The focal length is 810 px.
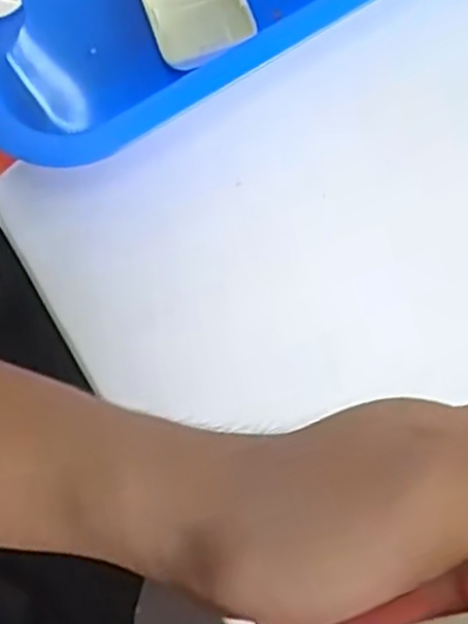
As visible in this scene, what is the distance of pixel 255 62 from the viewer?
34.4 cm

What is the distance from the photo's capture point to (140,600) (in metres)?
0.551

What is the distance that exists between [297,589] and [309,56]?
0.267 meters

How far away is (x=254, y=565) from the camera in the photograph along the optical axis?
0.627ft

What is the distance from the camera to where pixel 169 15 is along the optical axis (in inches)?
14.80

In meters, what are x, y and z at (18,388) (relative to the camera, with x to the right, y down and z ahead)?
(-0.069, 0.024, 0.258)

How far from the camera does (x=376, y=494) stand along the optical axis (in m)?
0.187

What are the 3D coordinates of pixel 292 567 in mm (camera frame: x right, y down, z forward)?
(13, 57, 188)

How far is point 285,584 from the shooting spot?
0.620ft

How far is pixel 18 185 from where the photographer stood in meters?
0.368

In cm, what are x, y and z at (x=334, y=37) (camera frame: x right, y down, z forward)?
(4.9, -13.3, 38.2)

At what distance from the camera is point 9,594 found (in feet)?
1.407

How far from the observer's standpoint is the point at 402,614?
19.2 cm

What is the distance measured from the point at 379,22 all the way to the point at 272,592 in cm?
29.9
